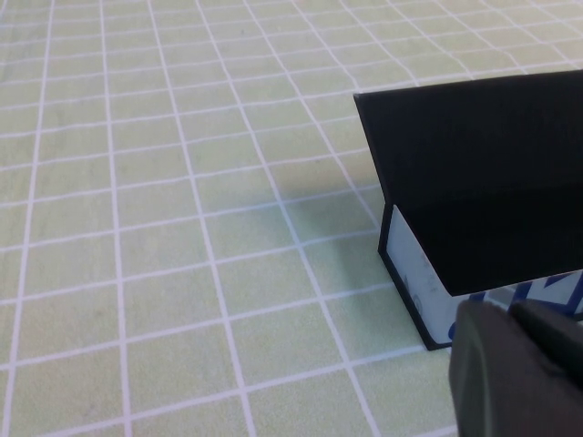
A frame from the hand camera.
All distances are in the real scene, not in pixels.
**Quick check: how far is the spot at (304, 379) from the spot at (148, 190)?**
~16.3 centimetres

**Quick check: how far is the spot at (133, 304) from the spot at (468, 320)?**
~20.8 centimetres

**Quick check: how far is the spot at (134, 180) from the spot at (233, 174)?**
~6.3 centimetres

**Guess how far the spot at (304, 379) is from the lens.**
24.5 centimetres.

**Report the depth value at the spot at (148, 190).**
The spot at (148, 190) sits about 34.3 centimetres away.

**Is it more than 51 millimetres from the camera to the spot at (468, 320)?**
yes

